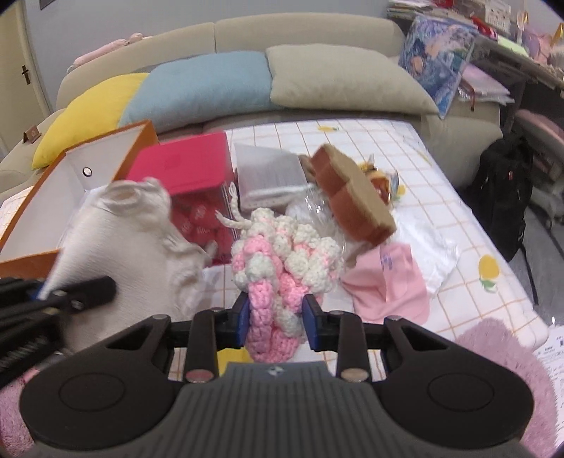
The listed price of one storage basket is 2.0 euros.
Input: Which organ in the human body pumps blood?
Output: The heart
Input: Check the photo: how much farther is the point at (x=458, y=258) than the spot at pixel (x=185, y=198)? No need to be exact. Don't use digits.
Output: Two inches.
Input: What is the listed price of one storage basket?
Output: The listed price of one storage basket is 2.0 euros.
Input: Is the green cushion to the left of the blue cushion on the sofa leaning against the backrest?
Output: The cushion to the left of the blue one is yellow rather than green, and it does lean against the backrest.
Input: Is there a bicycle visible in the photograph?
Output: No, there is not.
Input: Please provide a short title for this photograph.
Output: Robot Gripper at a Cluttered Table
